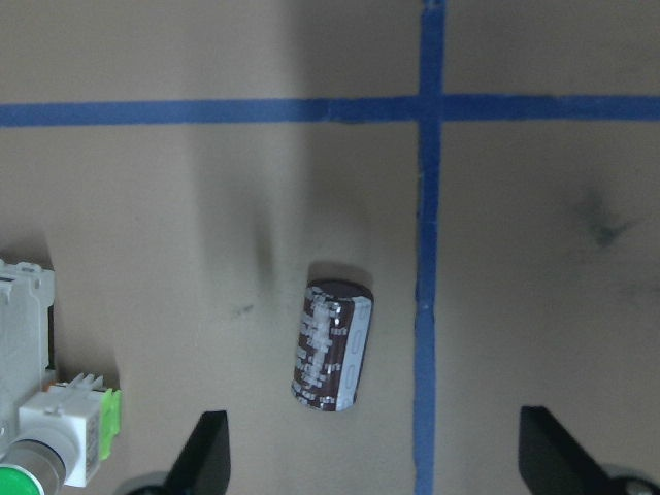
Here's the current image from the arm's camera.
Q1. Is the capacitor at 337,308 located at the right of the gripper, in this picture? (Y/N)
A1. N

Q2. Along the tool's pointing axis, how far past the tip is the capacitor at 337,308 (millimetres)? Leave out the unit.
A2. 38

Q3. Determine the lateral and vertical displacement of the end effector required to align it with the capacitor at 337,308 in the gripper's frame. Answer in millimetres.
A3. left 10 and up 29

